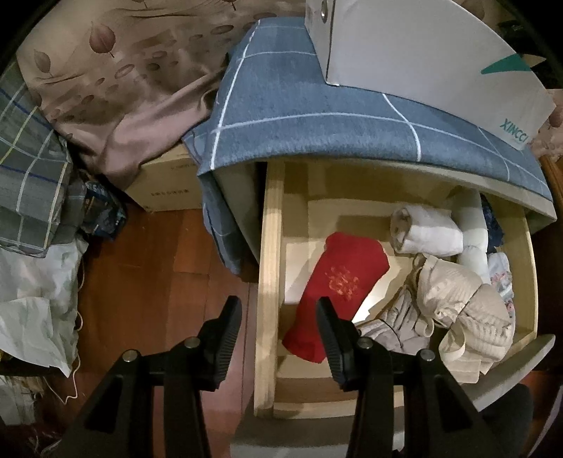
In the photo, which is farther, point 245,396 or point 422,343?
point 245,396

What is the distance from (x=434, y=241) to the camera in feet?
0.666

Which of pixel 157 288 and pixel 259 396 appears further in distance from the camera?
pixel 157 288

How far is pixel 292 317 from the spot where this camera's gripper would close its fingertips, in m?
0.105

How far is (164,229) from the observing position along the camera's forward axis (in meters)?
0.624

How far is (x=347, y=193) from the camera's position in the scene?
0.269 metres

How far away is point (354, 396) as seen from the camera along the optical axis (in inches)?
5.50

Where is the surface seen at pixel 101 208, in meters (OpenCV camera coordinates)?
(-0.565, -0.109, 0.516)

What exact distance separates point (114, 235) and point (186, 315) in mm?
410

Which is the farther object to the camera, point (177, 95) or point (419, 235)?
point (177, 95)

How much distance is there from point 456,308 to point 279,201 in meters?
0.196

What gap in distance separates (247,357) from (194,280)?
258mm

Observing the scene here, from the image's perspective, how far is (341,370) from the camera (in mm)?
68

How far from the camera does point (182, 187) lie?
514 mm

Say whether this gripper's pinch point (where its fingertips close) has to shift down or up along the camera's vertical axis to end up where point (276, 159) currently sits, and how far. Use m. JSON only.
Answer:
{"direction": "up", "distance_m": 0.083}

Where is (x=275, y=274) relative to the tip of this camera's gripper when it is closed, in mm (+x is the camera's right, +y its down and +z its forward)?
(-2, -10, 34)

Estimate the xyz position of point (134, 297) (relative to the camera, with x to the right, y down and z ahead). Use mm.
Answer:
(-454, 172, 556)

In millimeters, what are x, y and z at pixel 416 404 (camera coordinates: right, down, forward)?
(47, 55, 47)

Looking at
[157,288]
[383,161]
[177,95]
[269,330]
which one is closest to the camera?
[383,161]

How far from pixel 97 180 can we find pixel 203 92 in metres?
0.439

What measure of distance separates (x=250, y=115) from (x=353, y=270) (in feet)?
0.493

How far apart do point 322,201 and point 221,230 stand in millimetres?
129

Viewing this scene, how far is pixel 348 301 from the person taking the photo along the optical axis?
174 mm

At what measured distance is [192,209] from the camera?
0.641m

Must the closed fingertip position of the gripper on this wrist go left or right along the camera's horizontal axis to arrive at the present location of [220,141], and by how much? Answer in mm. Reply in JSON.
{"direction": "left", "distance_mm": 36}

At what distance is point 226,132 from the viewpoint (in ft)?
0.407

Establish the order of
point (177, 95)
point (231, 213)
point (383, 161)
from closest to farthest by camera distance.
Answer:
1. point (383, 161)
2. point (231, 213)
3. point (177, 95)
